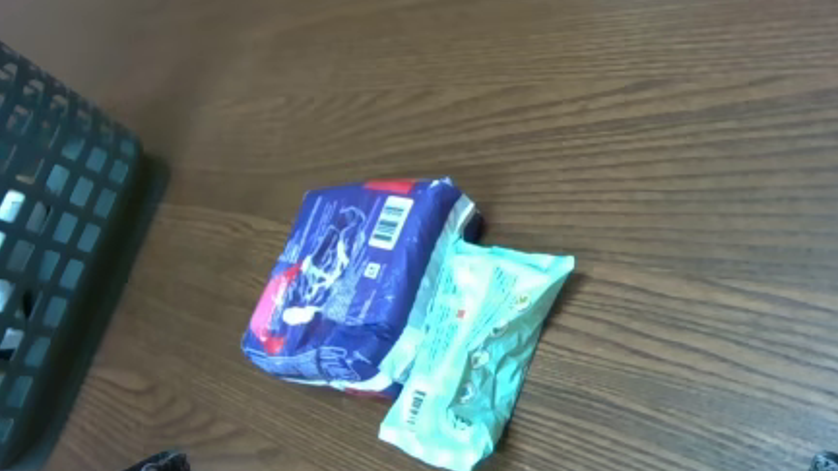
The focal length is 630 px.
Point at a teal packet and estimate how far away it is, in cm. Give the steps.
Pixel: (497, 287)
Edge pixels: (425, 462), (514, 251)
Apparent span = √((514 - 425)² + (462 - 251)²) = 229 px
Physical span ≈ 12.2 cm
Distance from the camera = focal length · physical span / apparent span = 630 · 12.2 / 229 = 33.6 cm
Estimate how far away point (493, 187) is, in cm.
41.3
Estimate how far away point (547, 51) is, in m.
0.436
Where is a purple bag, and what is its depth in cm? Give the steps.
Pixel: (338, 316)
Edge pixels: (315, 385), (406, 181)
Apparent span = √((406 - 315)² + (385 - 181)²) = 223 px
Physical span ≈ 13.1 cm
Distance from the camera = focal length · physical span / apparent span = 630 · 13.1 / 223 = 37.0 cm
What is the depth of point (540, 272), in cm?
33.7
